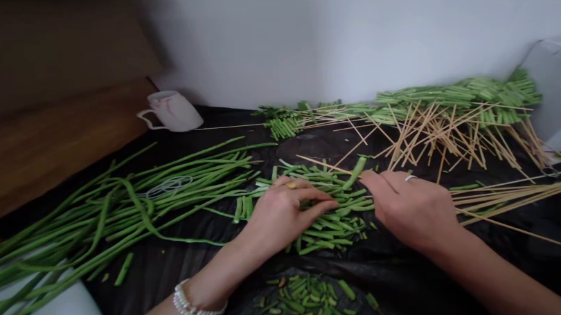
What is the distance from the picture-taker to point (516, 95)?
0.325 m

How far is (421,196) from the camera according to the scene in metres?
0.179

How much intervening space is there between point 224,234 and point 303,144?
277 mm

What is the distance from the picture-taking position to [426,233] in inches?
6.98

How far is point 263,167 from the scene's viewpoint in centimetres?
45.6

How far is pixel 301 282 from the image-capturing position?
0.261 meters

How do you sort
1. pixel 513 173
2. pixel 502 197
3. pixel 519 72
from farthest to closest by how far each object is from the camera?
1. pixel 519 72
2. pixel 513 173
3. pixel 502 197

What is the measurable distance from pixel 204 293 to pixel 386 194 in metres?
0.202

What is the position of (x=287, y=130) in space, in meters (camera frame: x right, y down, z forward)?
(0.019, -0.089, 0.537)

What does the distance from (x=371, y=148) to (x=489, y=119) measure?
0.795ft

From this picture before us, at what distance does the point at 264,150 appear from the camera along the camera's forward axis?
1.671ft

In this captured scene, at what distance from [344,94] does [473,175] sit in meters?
0.415

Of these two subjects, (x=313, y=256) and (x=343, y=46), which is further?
(x=343, y=46)

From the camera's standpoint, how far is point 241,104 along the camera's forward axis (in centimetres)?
65.6

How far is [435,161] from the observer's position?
366 millimetres

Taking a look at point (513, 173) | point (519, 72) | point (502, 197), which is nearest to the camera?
point (502, 197)

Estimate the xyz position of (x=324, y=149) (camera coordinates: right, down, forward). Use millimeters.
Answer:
(97, -23, 468)

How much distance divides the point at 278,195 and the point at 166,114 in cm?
46.9

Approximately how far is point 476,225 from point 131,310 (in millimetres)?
435

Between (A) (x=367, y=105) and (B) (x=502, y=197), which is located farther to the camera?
(A) (x=367, y=105)

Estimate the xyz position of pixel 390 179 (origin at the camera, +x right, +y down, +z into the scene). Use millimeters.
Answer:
(112, 30, 204)

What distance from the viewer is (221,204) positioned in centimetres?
39.5

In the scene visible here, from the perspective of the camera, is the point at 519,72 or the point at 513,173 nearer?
the point at 513,173
